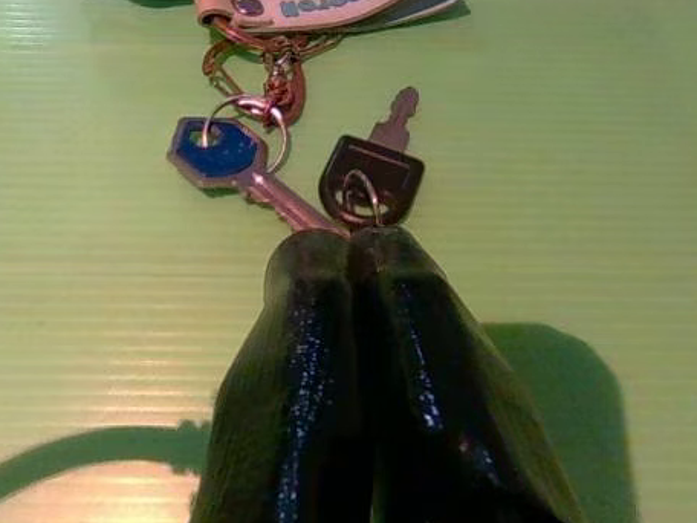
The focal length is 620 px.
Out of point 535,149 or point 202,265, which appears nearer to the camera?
point 202,265

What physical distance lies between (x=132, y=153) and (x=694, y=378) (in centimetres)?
12.6

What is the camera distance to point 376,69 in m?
0.155

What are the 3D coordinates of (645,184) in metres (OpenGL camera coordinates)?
(0.069, 0.018, -0.148)

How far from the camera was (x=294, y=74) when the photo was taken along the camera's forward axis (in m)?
0.148

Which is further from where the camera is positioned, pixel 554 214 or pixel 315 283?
pixel 554 214

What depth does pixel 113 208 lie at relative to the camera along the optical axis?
0.130 meters

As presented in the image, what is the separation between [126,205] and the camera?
131 mm

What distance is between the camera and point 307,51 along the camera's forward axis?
0.152 m

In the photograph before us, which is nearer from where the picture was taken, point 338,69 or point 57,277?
point 57,277

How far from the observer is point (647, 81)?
163 millimetres

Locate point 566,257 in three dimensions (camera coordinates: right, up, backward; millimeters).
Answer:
(46, 1, -136)

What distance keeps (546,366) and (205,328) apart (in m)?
0.067

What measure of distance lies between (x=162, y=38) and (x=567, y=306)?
11.6 cm

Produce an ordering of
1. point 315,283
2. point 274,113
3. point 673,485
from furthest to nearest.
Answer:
1. point 274,113
2. point 673,485
3. point 315,283

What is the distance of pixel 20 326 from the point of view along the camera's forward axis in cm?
11.7

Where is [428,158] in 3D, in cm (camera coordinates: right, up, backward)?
(1.8, 2.4, -14.4)

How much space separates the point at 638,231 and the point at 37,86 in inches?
5.68

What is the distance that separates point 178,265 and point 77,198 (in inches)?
1.12

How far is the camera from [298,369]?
0.066 metres

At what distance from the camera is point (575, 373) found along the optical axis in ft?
0.411

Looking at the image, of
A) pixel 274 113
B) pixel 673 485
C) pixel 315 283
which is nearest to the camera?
pixel 315 283

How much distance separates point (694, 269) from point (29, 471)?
0.138 meters
